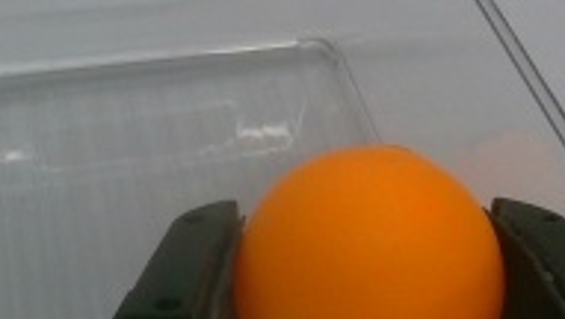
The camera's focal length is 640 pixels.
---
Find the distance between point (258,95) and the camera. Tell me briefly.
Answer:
Around 235 mm.
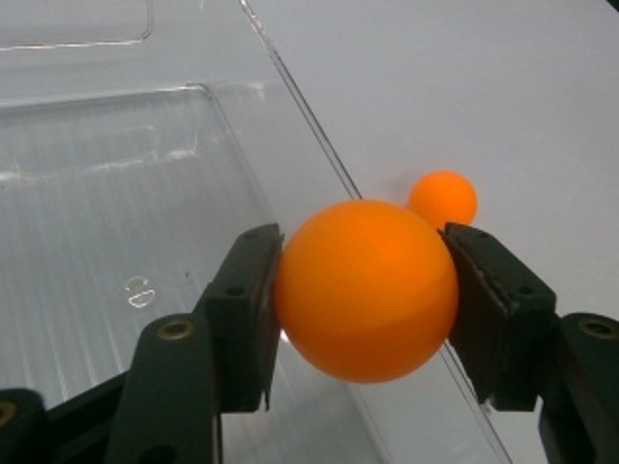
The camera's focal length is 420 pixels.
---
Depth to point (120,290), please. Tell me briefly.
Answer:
Around 193 mm.
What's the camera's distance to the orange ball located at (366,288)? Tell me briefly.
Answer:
Depth: 68 mm.
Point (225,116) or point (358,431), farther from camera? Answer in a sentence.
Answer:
Point (225,116) is deeper.
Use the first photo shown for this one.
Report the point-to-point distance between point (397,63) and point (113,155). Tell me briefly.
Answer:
116 mm
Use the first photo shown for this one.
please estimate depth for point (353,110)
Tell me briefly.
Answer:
Depth: 238 mm.
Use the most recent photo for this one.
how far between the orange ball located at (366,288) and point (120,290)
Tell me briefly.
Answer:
Best guess: 157 mm.
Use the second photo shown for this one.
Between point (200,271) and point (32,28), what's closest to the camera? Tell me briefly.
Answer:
Looks like point (200,271).
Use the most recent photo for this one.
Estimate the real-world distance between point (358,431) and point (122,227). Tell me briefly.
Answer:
Estimated: 149 mm.
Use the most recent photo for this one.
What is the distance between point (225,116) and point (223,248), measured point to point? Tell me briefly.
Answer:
Best guess: 91 mm.
